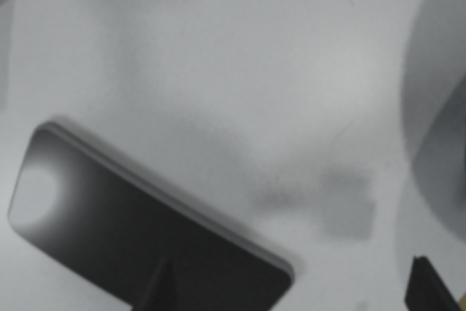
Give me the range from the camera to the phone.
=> 7.0 inches from the camera.
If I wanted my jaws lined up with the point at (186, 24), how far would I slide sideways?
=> Approximately 1.8 inches to the left.
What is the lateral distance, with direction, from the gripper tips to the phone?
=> 2.9 inches to the left, more or less.
